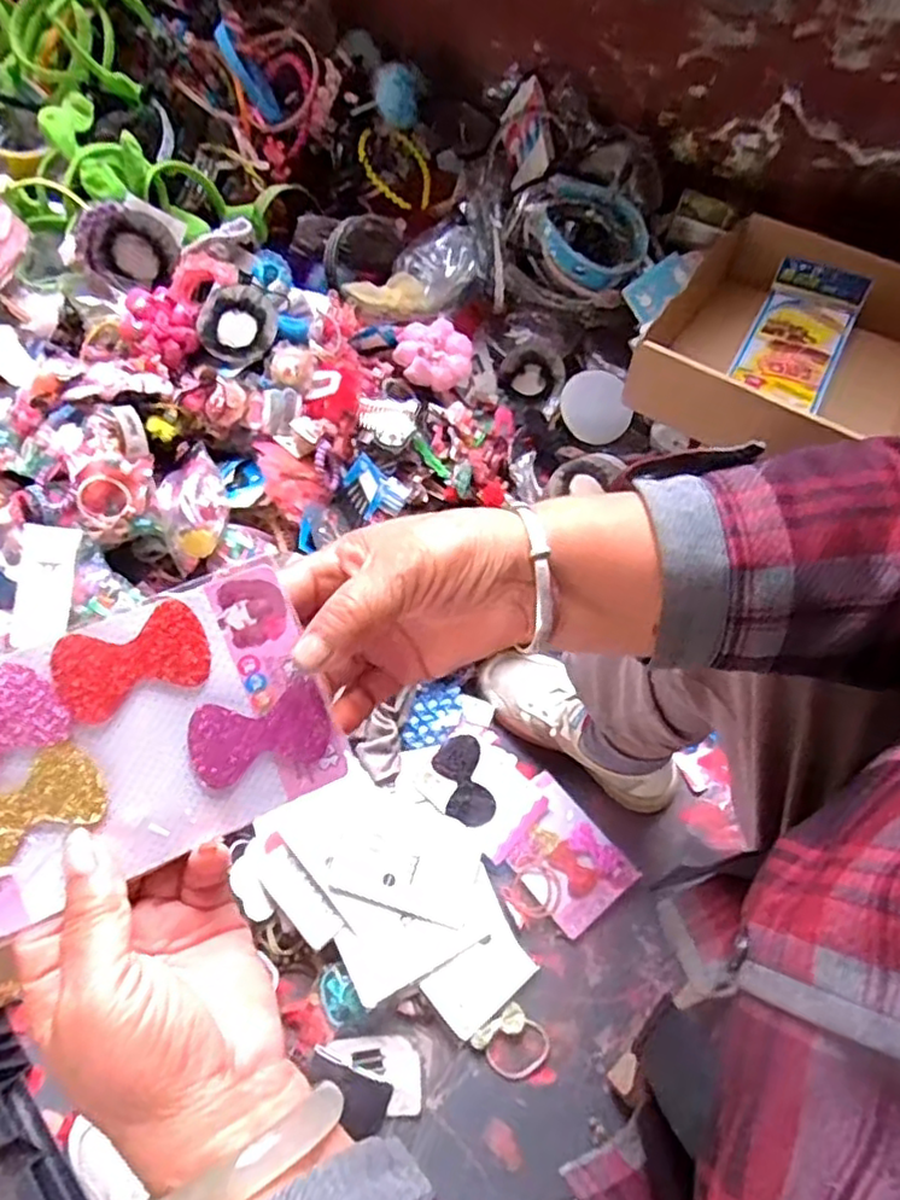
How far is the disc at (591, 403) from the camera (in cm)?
90.5
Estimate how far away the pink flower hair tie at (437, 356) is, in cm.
91.4
